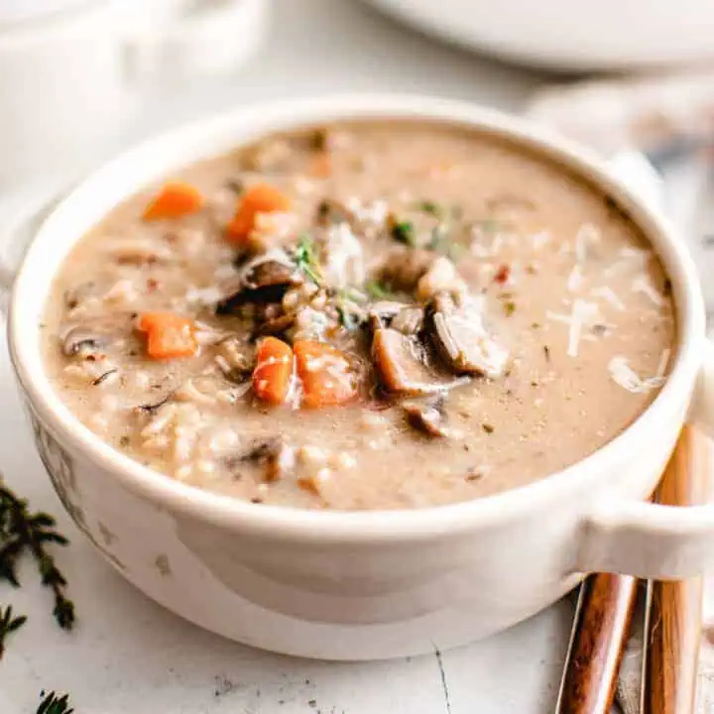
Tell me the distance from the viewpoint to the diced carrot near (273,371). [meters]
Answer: 0.341 m
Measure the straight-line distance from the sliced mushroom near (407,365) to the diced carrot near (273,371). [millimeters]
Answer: 26 mm
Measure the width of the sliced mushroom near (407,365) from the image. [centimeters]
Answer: 1.1 cm
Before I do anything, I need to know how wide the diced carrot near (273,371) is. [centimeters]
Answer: 0.7 cm
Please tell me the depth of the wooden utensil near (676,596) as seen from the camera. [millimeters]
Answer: 352 mm
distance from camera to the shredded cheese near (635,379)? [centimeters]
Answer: 34.7 cm
